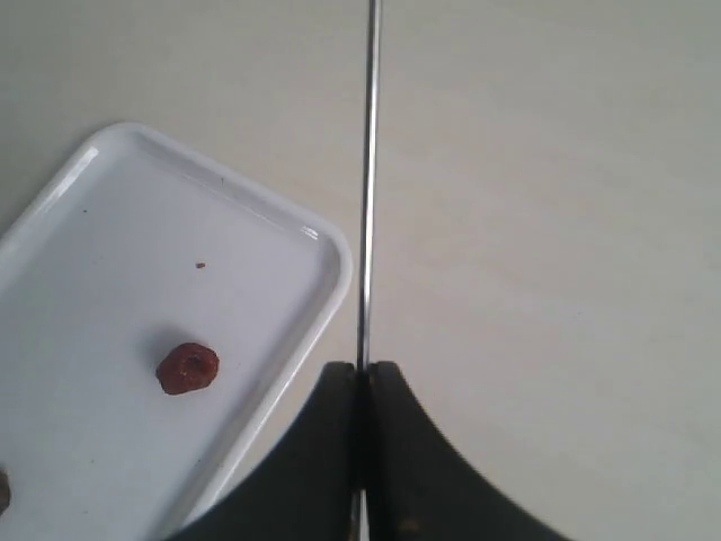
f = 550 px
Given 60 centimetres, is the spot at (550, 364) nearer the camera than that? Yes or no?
Yes
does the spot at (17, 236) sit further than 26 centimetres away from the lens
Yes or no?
Yes
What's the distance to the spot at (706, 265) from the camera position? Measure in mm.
259 millimetres
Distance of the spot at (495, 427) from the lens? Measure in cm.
25.0 centimetres
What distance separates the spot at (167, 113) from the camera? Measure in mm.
349 millimetres
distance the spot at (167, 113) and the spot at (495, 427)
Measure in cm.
26.4 centimetres
